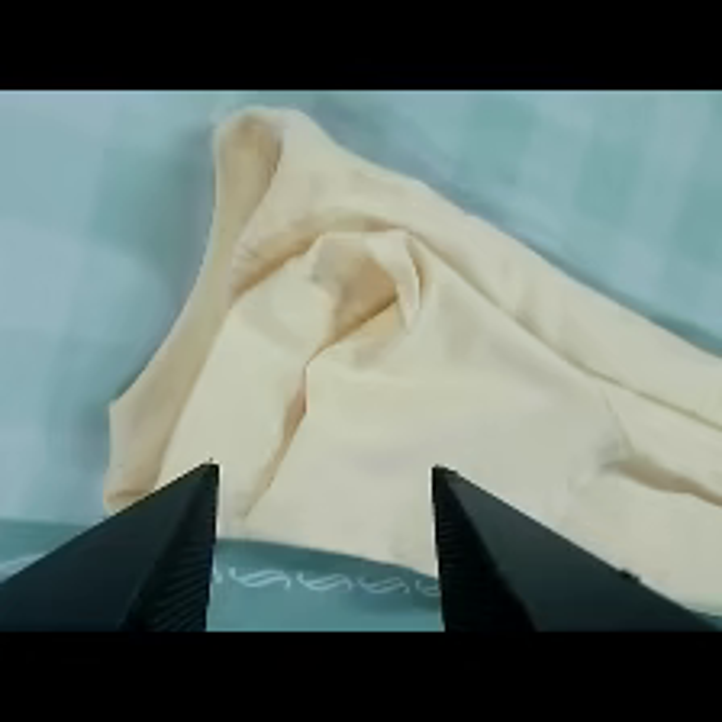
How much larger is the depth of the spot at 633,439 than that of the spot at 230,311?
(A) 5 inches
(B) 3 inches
(A) 5 inches
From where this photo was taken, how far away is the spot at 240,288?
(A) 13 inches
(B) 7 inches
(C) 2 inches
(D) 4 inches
(A) 13 inches
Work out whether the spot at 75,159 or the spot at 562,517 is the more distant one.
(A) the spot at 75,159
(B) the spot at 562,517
(B) the spot at 562,517
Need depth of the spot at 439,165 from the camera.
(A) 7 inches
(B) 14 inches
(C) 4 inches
(B) 14 inches
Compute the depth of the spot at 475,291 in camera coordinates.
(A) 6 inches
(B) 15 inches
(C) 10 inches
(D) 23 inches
(B) 15 inches
